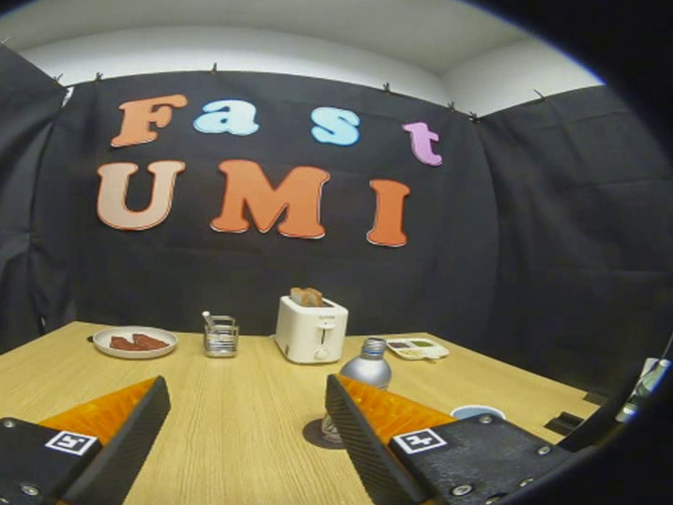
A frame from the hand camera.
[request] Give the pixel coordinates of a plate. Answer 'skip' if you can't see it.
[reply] (135, 342)
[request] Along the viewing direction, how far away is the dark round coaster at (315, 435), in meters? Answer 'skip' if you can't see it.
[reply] The range from the camera to the dark round coaster at (315, 435) is 0.351 m.
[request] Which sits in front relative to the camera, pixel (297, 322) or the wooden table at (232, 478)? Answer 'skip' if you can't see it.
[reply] Pixel (297, 322) and the wooden table at (232, 478) differ in depth, and the closer of them is the wooden table at (232, 478).
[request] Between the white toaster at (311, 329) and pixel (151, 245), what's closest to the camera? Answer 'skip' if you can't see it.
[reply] Between the white toaster at (311, 329) and pixel (151, 245), the one closer to the camera is the white toaster at (311, 329).
